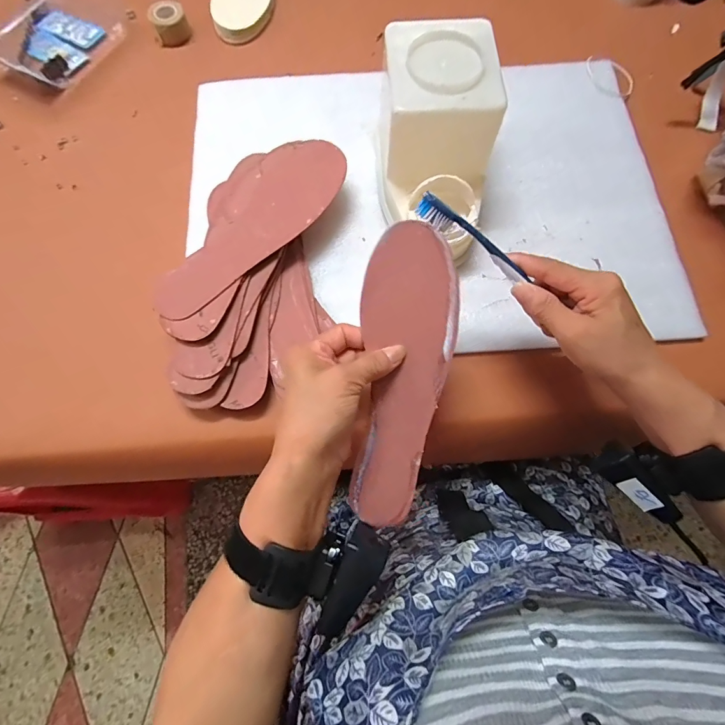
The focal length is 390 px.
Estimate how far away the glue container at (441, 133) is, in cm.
38.4
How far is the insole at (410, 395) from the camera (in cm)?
29.6
